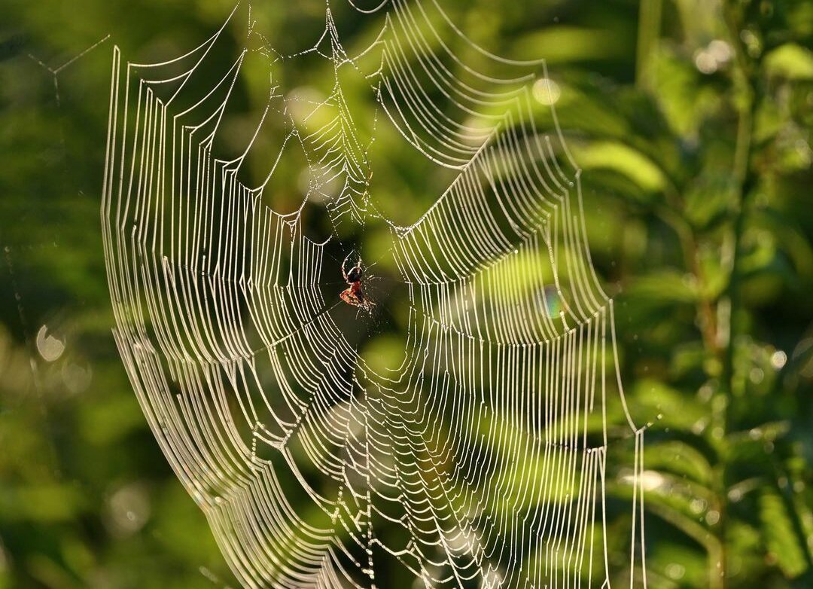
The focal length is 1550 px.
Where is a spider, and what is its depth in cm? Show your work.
Location: (354, 285)
Opposite edges: (347, 254), (360, 308)
Apparent size = √((360 - 347)² + (308 - 254)²) = 56 px
Physical size ≈ 1.9 cm
Distance = focal length × physical size / apparent size = 1550 × 1.9 / 56 = 52.6 cm
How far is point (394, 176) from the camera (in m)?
0.51
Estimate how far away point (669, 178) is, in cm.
40.9
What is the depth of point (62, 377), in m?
0.57
